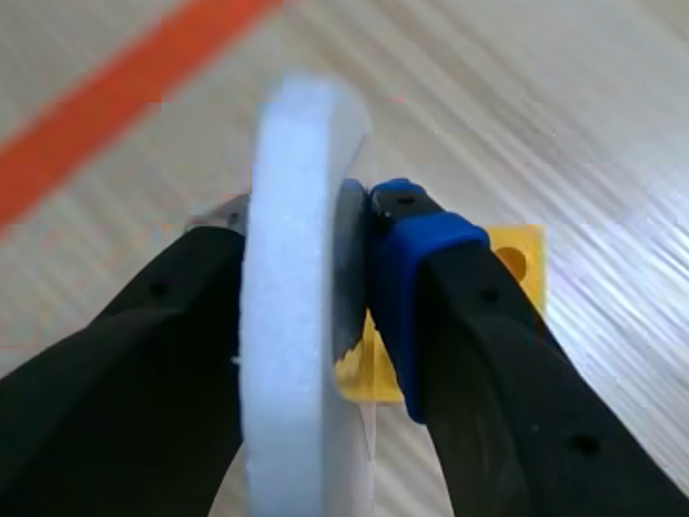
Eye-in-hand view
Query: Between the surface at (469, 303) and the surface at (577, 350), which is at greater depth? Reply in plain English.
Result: Probably the surface at (577, 350).
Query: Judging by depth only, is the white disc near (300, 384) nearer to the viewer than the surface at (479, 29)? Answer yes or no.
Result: Yes
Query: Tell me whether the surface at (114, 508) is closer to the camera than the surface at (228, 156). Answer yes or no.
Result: Yes
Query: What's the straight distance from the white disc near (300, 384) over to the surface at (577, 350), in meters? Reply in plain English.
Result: Straight line: 0.144 metres.
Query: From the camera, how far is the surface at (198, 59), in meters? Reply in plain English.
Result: It's roughly 0.219 metres from the lens.
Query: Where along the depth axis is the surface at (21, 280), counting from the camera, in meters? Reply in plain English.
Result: Approximately 0.205 metres.
